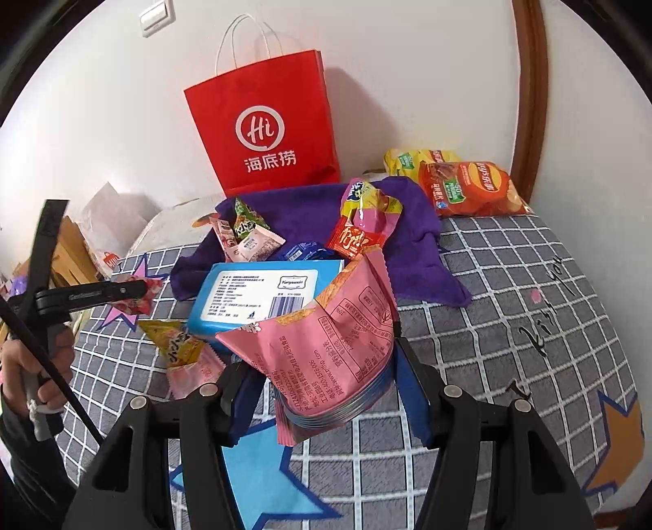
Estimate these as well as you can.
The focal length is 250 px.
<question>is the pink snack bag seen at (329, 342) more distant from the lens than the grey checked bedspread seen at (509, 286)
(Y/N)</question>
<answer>N</answer>
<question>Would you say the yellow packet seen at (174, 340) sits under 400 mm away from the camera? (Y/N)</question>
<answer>Y</answer>
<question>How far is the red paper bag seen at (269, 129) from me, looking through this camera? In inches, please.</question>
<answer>approximately 13.8 in</answer>
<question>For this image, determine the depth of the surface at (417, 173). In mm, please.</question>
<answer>approximately 405 mm</answer>
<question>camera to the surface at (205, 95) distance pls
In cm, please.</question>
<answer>approximately 29.0 cm</answer>
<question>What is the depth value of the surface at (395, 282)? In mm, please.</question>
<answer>approximately 265 mm</answer>
